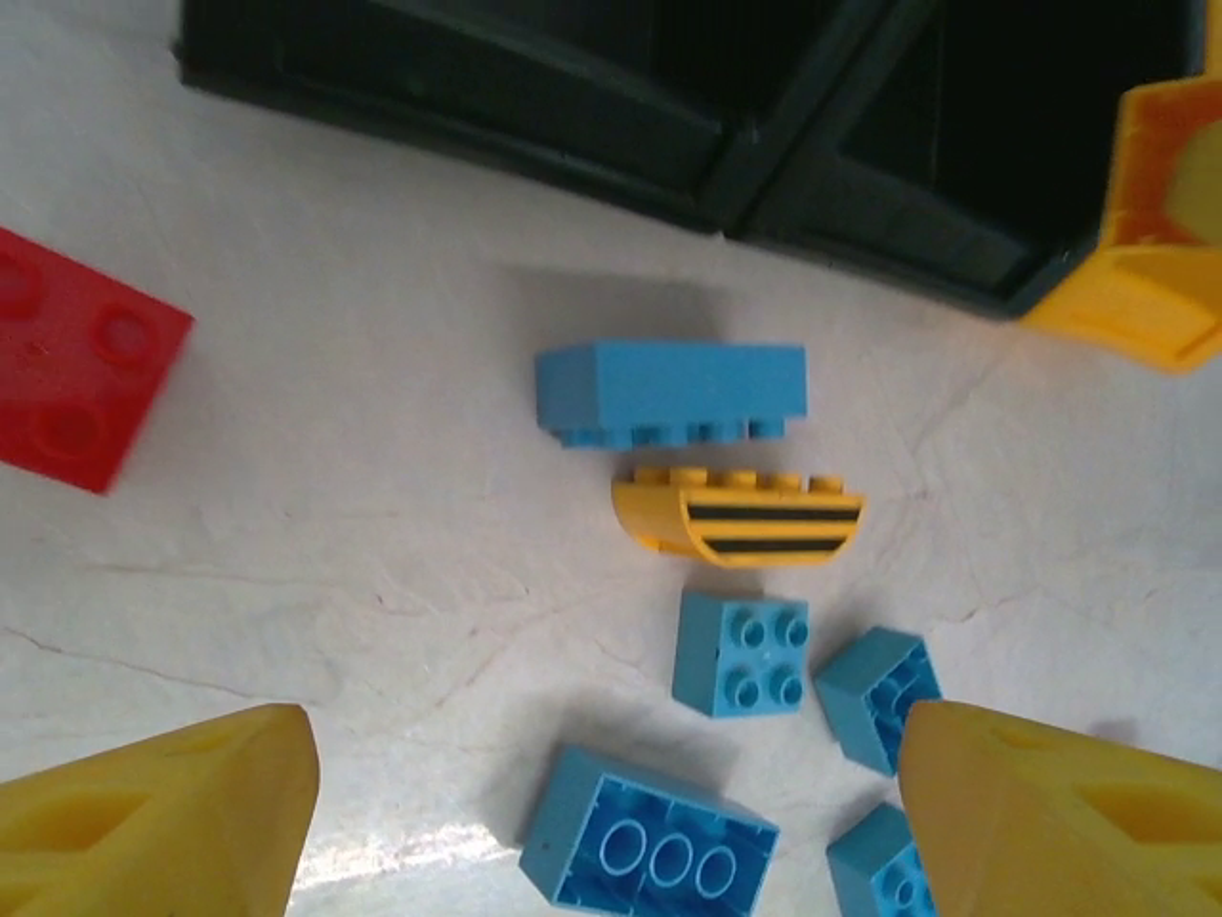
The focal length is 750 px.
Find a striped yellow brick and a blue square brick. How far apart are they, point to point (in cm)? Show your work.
Striped yellow brick: at (741, 520), depth ~ 18.6 cm
Blue square brick: at (741, 652), depth ~ 20.3 cm
Offset across the image ~ 3.7 cm
Depth offset = 20.3 - 18.6 = 1.7 cm
Straight-line distance = sqrt(offset across the image**2 + depth offset**2) = sqrt(3.7**2 + 1.7**2) = 4.1 cm
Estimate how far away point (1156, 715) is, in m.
0.356
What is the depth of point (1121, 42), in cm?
21.4
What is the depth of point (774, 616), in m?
0.208
